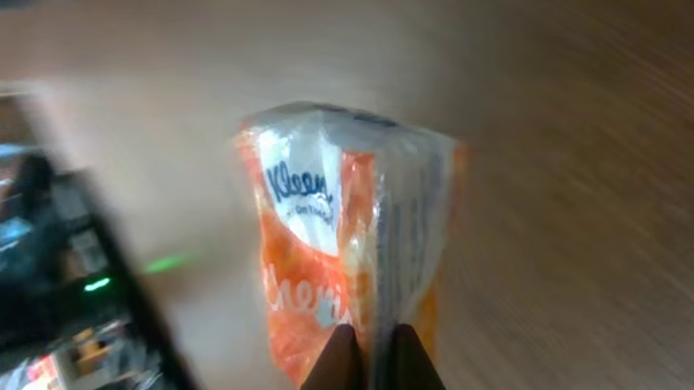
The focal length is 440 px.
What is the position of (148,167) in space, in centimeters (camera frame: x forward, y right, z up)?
(41.7, -18.5, 2.6)

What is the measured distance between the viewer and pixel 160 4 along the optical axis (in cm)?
32.3

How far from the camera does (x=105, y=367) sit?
51.7cm

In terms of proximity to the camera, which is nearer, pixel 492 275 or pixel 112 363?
pixel 492 275

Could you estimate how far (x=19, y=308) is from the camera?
0.442 meters

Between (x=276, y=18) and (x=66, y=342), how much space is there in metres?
0.450

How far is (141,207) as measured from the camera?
459mm

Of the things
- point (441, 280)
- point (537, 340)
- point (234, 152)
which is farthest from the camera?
point (234, 152)

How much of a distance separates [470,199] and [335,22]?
98 mm

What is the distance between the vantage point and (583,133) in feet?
0.405

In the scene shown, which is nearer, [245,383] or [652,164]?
[652,164]

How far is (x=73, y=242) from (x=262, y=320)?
363mm

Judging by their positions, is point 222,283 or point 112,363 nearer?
point 222,283

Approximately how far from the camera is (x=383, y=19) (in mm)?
170

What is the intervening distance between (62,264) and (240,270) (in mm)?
313

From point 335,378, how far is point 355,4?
154 mm

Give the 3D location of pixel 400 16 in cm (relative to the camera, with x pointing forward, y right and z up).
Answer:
(16.4, 2.0, 6.8)

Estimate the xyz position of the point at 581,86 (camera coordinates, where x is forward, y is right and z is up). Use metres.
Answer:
(0.121, 0.067, 0.031)

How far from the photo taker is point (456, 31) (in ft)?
0.483

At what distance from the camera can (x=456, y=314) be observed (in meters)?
0.174

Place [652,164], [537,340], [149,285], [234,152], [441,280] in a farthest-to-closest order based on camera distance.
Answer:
[149,285], [234,152], [441,280], [537,340], [652,164]

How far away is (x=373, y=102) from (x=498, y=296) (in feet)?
0.301

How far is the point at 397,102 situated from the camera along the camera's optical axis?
0.569ft
